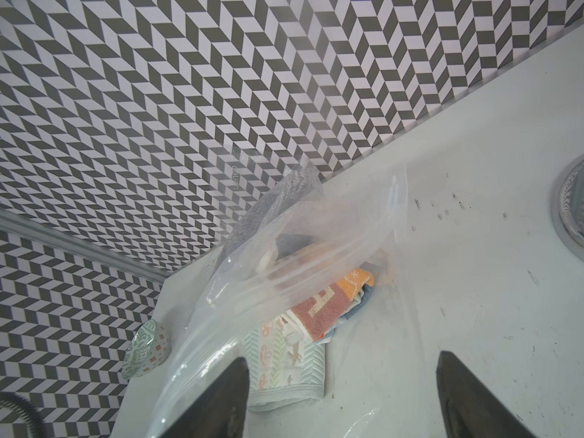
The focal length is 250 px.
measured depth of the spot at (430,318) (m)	0.274
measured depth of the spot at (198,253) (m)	0.767
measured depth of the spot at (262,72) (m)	0.404
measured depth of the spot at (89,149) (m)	0.494
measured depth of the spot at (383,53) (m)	0.385
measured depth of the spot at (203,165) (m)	0.538
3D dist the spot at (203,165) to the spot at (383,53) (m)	0.394
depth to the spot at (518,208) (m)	0.272
